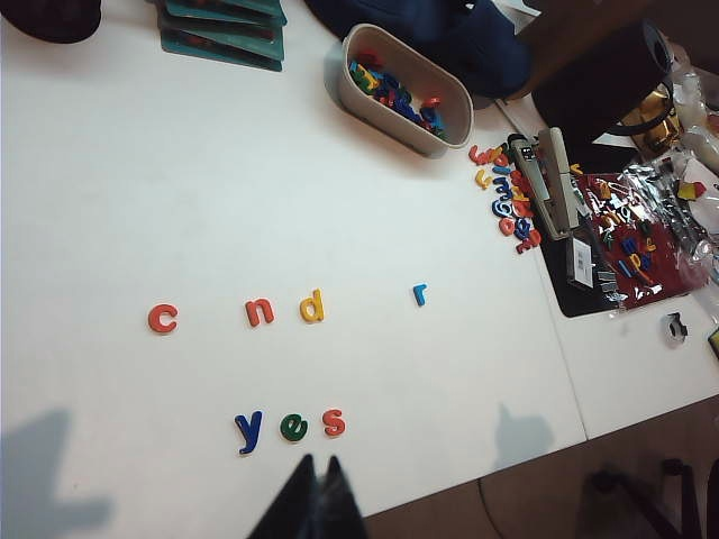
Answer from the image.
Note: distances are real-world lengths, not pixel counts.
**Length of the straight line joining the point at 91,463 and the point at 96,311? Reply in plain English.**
That's roughly 11.5 cm.

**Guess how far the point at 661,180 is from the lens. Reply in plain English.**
Depth: 96.8 cm.

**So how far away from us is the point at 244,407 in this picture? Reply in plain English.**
It's 44.7 cm away.

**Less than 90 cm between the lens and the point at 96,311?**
Yes

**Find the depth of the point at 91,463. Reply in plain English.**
37.8 cm, roughly.

